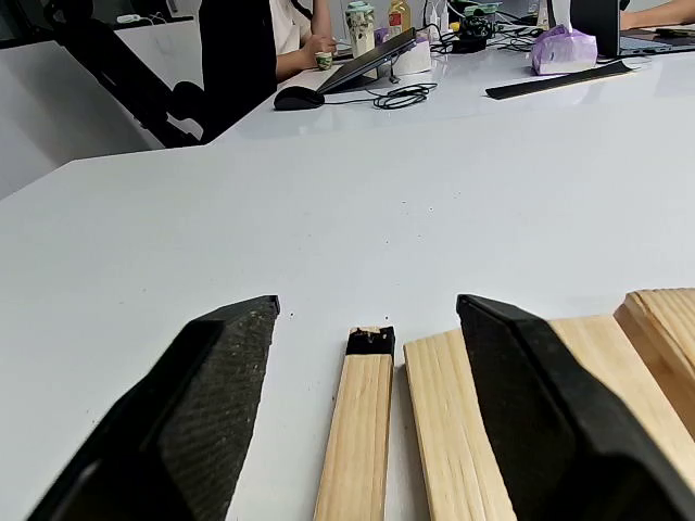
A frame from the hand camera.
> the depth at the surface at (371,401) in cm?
Along the camera's viewing axis, the surface at (371,401) is 15.7 centimeters out.
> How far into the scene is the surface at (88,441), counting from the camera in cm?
The camera sees the surface at (88,441) at a depth of 5.3 centimeters.
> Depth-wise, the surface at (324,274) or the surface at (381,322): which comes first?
Comparing the surface at (324,274) with the surface at (381,322), the nearer to the camera is the surface at (381,322).
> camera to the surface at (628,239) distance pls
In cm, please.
The estimated depth of the surface at (628,239) from the camera is 24.6 centimeters.
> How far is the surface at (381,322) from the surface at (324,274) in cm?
The distance of the surface at (381,322) from the surface at (324,274) is about 7.3 centimeters.
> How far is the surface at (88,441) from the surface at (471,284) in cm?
A straight line from the surface at (88,441) to the surface at (471,284) would be 21.5 centimeters long.
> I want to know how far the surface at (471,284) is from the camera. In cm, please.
The surface at (471,284) is at a depth of 22.8 centimeters.
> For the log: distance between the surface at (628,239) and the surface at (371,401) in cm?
A straight line from the surface at (628,239) to the surface at (371,401) would be 23.3 centimeters long.
